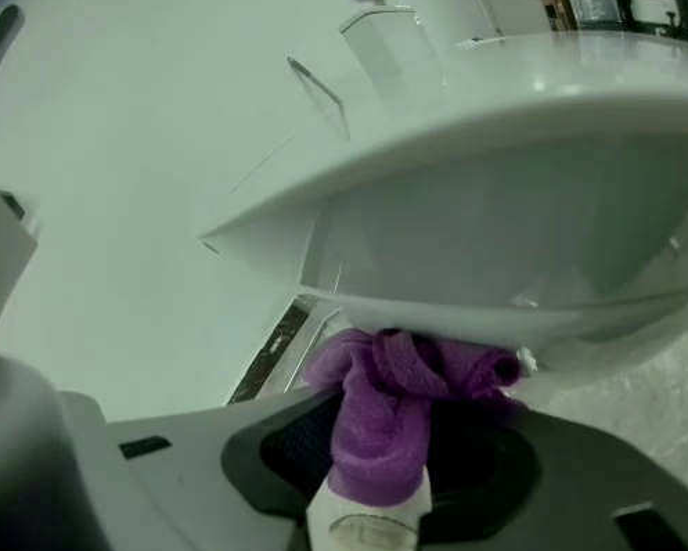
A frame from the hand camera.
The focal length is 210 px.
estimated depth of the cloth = 3.2 inches
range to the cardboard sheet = cardboard sheet not visible
